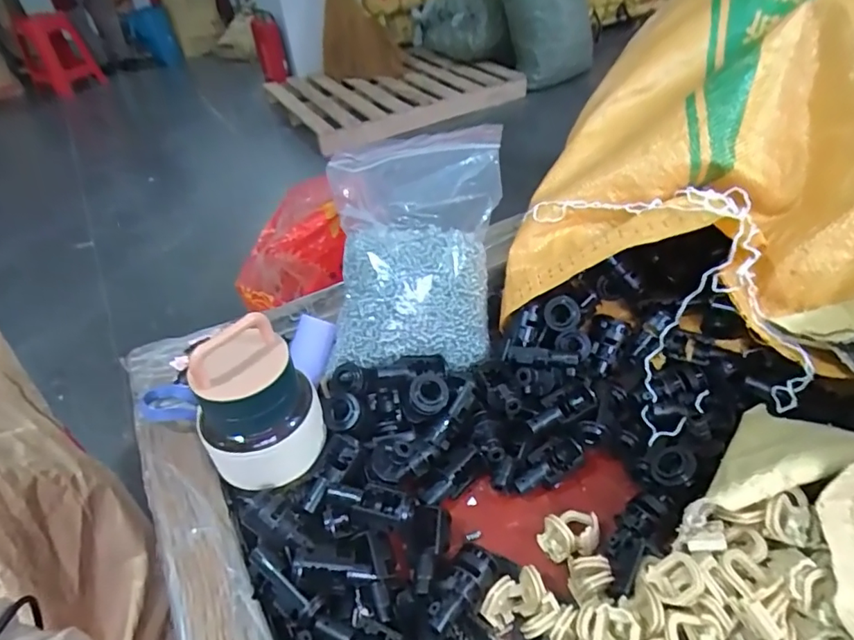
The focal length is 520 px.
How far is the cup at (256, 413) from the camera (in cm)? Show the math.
Opposite edges: (210, 337), (298, 478)
Real size ≈ 10.8 cm
Size in the image = √((298 - 210)² + (478 - 337)²) = 166 px
Depth = focal length × real size / size in the image = 520 × 10.8 / 166 = 33.8 cm
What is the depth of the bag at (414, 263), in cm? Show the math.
Opposite edges: (455, 130), (455, 369)
Real size ≈ 19.9 cm
Size in the image = 369 - 130 = 239 px
Depth = focal length × real size / size in the image = 520 × 19.9 / 239 = 43.3 cm
